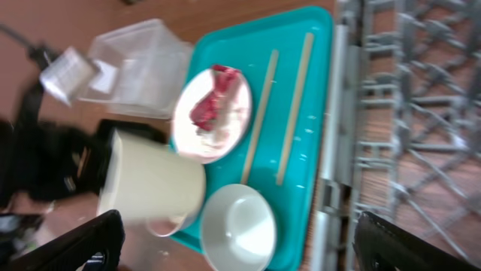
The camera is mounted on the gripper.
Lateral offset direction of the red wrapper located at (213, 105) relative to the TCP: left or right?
left
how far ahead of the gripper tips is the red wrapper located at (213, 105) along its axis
30.2 cm
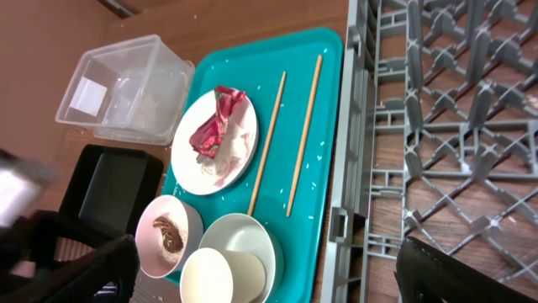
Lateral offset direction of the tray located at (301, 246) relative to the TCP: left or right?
right
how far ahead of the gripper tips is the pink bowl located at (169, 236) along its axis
25.8 cm
